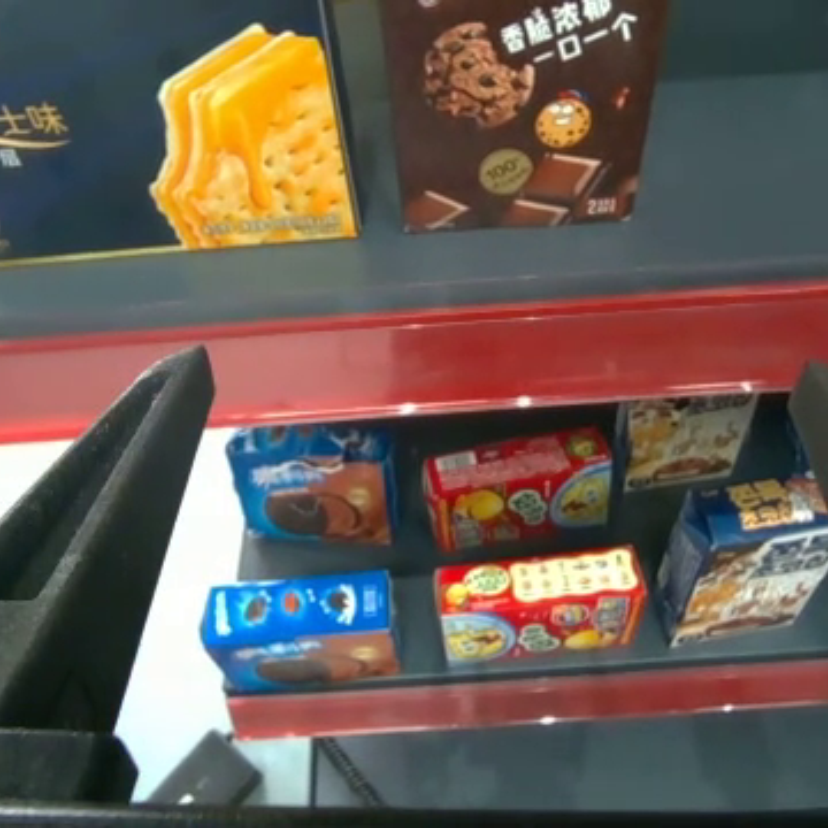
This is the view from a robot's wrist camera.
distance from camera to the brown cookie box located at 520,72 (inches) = 9.1
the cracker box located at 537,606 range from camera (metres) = 0.507
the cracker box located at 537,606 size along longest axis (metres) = 0.141
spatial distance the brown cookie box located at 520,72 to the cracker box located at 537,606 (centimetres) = 36.2
